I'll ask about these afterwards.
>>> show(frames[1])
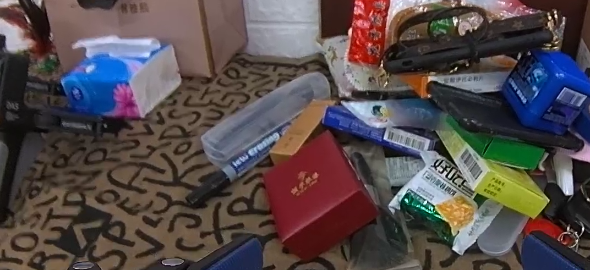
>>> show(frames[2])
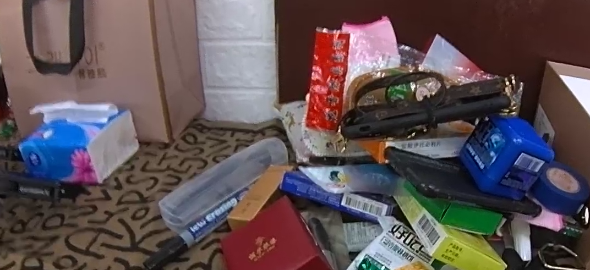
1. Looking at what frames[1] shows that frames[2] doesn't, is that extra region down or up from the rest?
Down.
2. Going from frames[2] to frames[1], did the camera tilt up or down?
Down.
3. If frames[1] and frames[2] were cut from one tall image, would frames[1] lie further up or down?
Down.
